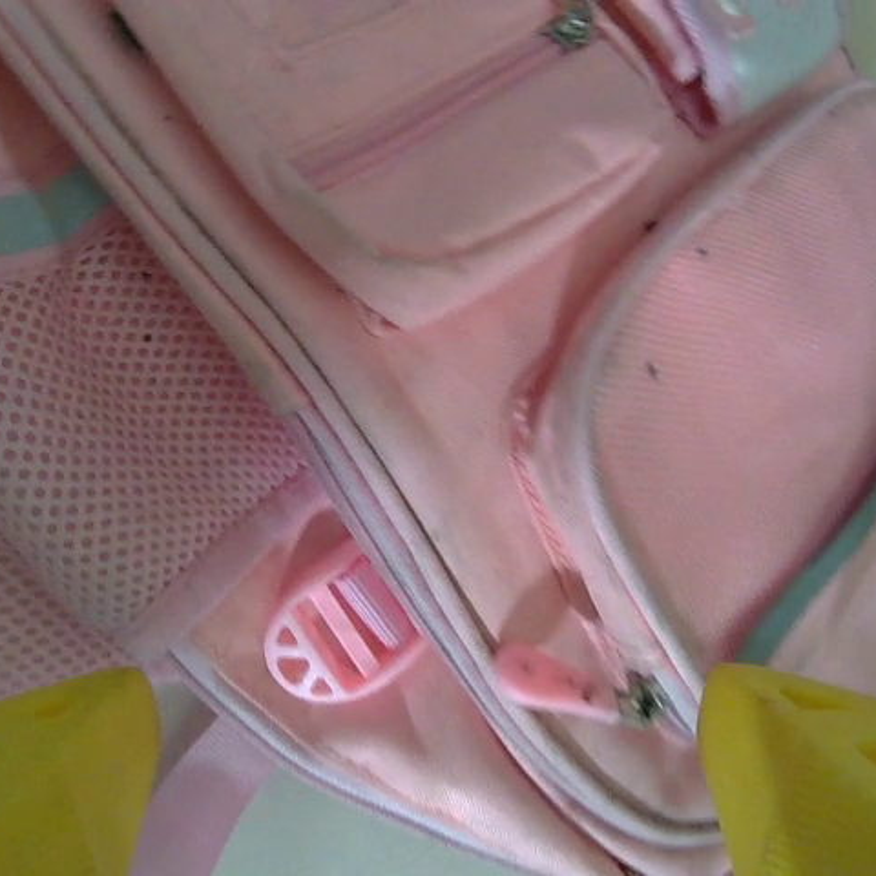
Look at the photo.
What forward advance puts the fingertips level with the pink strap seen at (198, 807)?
Roughly 6 cm ahead of the tips.
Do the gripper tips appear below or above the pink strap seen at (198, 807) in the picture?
In the picture, the gripper tips are above the pink strap seen at (198, 807).
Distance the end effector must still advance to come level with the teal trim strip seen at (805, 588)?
Roughly 8 cm ahead of the tips.
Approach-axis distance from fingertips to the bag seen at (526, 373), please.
9 cm forward.
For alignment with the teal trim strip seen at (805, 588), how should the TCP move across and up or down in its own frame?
Shift 10 cm right and 4 cm down.
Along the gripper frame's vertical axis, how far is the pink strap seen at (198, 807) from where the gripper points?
Around 10 cm down, I think.
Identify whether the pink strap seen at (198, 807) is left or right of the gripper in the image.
Left, as far as I can tell.
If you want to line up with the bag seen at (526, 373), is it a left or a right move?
Looks like right.
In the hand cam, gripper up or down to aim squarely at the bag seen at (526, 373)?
Up, toward the bag seen at (526, 373).
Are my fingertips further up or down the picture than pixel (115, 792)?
The fingertips are further up in the picture.
